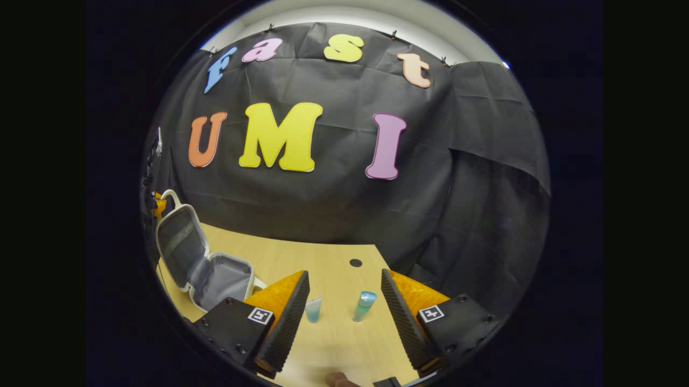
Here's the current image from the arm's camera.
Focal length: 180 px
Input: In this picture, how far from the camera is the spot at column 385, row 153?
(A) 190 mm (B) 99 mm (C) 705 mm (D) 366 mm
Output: C
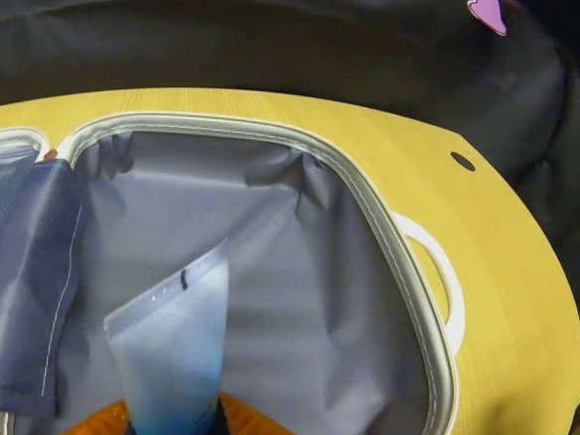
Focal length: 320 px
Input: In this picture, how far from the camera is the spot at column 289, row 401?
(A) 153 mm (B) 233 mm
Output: A
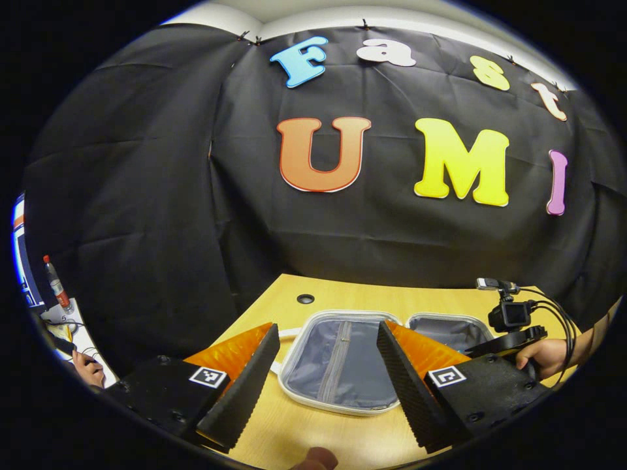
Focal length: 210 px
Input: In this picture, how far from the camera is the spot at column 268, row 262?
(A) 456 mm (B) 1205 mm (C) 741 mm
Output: C
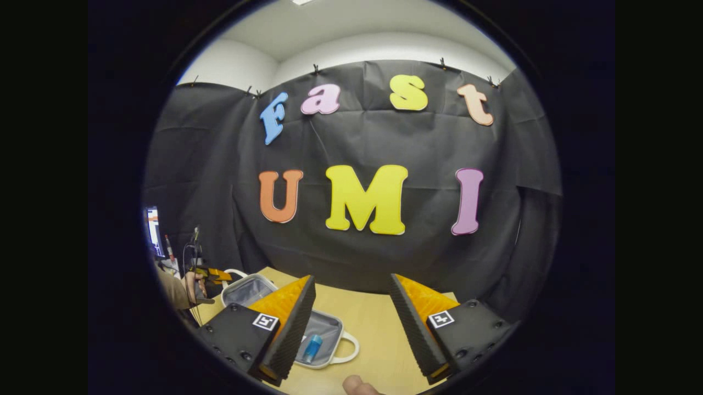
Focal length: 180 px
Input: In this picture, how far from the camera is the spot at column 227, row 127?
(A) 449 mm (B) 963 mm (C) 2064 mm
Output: B
